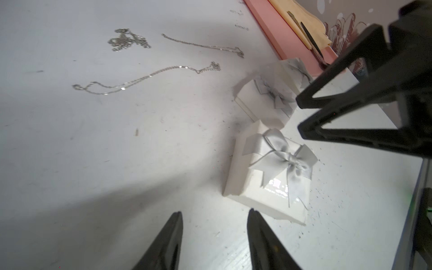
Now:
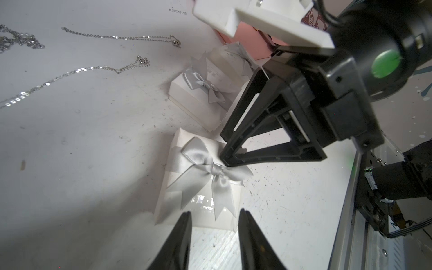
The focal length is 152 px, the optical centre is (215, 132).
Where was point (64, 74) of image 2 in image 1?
[161, 69]
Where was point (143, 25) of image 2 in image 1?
[215, 37]
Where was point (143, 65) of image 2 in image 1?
[215, 69]
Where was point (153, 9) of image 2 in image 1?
[223, 24]
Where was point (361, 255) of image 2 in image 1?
out of view
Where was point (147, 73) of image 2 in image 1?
[218, 76]
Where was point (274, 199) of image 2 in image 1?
[325, 212]
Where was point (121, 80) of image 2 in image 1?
[199, 79]
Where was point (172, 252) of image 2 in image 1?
on the gripper
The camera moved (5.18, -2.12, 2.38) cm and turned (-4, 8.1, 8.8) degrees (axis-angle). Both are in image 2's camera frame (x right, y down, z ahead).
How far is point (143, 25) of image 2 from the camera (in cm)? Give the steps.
Match in image 1: (215, 37)
Lens distortion: small, but non-square pixels can throw off triangulation
Estimated depth ≈ 24.7 cm
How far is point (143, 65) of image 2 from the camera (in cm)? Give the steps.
Match in image 1: (215, 69)
Lens distortion: small
With the camera's turn undone = (215, 69) rotated by (4, -8.1, -8.8) degrees = (182, 58)
Shift in x = 182 - 143 = 39 px
Pixels from centre = 182 - 215 = -33 px
Depth = (focal length × move right - pixels from centre × move ahead) / shift = (152 × 5.18 - (-33) × 2.38) / 39 = (787.36 - (-78.54)) / 39 = 865.9 / 39 = 22.2 cm
